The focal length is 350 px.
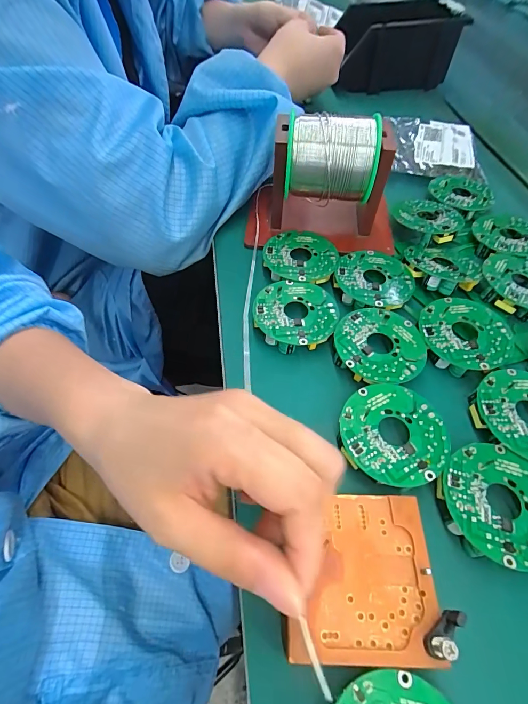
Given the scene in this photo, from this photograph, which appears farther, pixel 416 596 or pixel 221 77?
pixel 221 77

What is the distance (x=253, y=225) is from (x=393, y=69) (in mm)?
382

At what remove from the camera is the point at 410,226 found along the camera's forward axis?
12.83 inches

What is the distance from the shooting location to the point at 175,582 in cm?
32.0

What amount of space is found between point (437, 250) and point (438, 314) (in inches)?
3.37

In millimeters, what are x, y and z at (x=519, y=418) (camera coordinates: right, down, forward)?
(162, 42, 223)

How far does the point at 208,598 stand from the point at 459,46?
0.74m

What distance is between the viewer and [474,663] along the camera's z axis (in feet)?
0.55

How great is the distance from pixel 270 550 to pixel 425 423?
0.450ft

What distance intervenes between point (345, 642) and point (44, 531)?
0.26 m

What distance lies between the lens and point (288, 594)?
0.12m

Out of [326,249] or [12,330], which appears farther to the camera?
[326,249]

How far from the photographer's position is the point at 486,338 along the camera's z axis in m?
0.26

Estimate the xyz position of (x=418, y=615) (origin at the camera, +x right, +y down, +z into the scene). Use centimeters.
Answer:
(7.2, 12.4, 16.5)

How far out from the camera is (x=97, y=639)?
27.1cm

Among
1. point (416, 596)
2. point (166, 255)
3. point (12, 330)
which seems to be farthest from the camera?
point (166, 255)

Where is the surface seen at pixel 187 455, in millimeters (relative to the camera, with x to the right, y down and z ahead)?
(-28, 38, 130)

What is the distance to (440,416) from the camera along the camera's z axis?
224 millimetres

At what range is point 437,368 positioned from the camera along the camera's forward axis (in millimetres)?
259

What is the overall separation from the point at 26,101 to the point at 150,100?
0.09 metres

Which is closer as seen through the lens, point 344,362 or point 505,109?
point 344,362

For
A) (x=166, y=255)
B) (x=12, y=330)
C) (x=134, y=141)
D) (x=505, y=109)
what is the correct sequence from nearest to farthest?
1. (x=12, y=330)
2. (x=134, y=141)
3. (x=166, y=255)
4. (x=505, y=109)

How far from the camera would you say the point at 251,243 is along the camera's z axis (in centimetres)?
33.6
